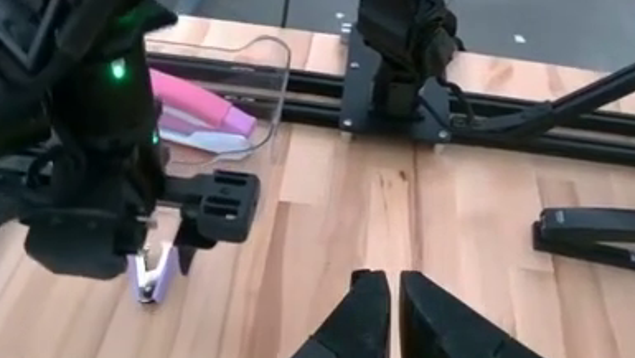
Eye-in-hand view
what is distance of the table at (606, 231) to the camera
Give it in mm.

I'd estimate 485 millimetres.

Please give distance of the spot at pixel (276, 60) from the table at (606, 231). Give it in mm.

My estimate is 427 millimetres.

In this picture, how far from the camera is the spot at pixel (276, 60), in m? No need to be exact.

0.68 metres, roughly.

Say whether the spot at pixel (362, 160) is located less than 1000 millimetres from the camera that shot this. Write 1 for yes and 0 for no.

1

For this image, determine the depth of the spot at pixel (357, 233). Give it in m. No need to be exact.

About 0.52 metres.

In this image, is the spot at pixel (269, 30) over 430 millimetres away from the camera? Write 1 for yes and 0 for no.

1

